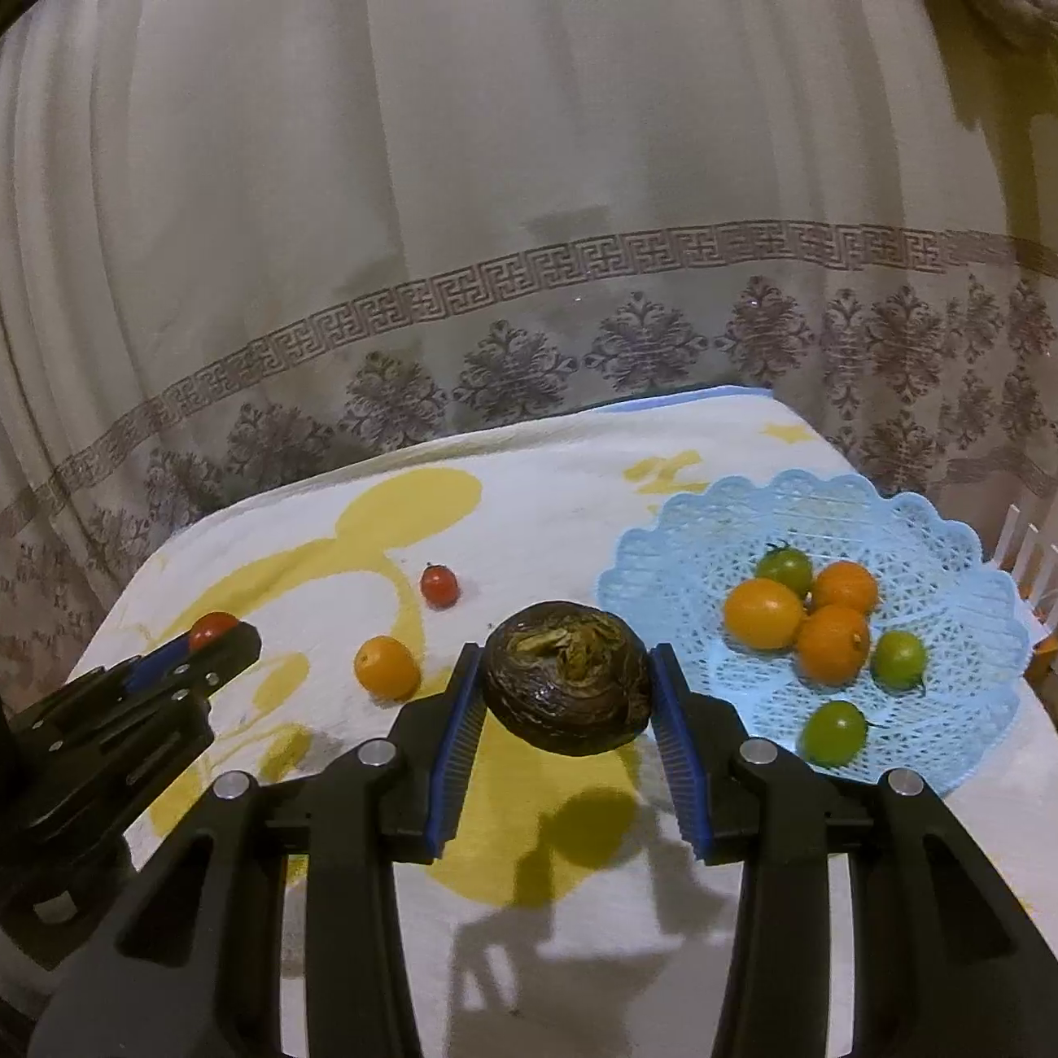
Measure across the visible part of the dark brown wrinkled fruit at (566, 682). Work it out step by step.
Physical span ≈ 3.6 cm
Endpoints: (566, 601), (566, 754)
Apparent span = 754 - 601 = 153 px
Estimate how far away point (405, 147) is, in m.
0.384
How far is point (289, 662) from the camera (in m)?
0.321
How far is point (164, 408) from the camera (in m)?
0.495
